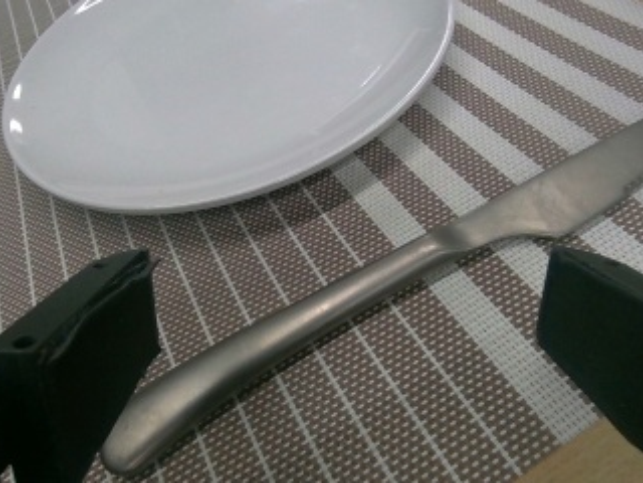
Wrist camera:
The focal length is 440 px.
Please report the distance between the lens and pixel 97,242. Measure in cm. 15.8 centimetres
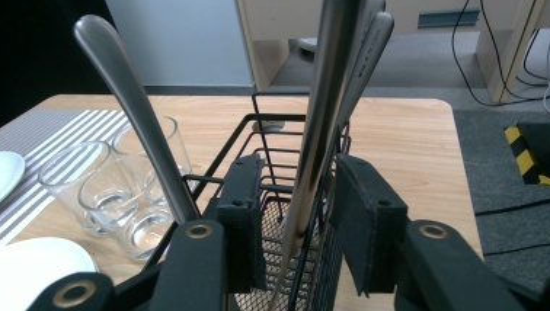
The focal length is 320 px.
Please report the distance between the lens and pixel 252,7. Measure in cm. 150.7 centimetres
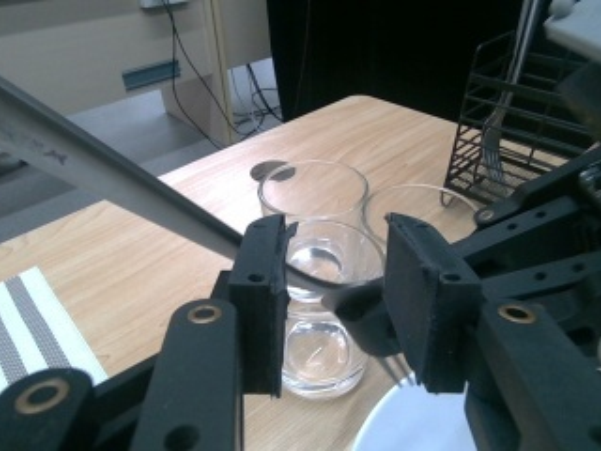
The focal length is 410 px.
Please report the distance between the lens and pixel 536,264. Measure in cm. 15.0 centimetres
